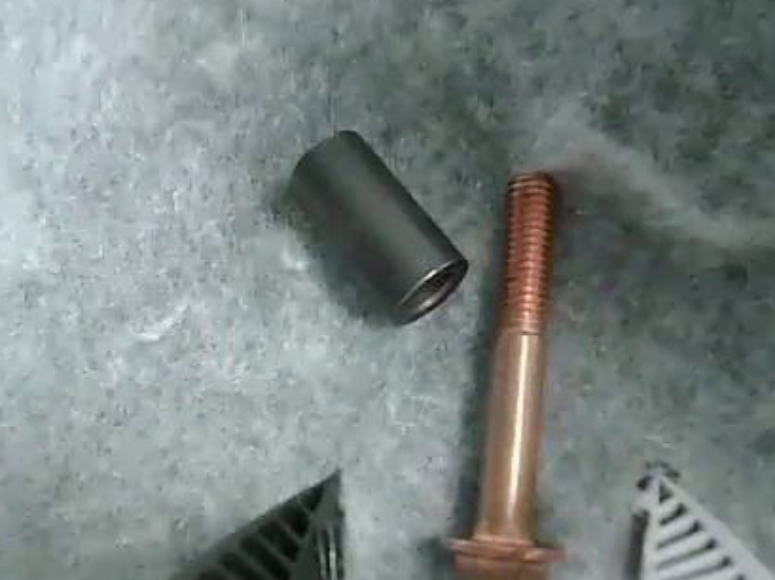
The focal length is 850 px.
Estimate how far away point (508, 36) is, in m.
0.160
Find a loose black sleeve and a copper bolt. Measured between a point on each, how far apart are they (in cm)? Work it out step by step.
Loose black sleeve: at (381, 253), depth ≈ 15.1 cm
Copper bolt: at (514, 387), depth ≈ 14.8 cm
Offset in the image plane ≈ 3.3 cm
Depth offset = 15.1 - 14.8 = 0.3 cm
Straight-line distance = √(offset in the image plane² + depth offset²) = √(3.3² + 0.3²) = 3.3 cm
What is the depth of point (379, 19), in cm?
16.7
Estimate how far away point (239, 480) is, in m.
0.169
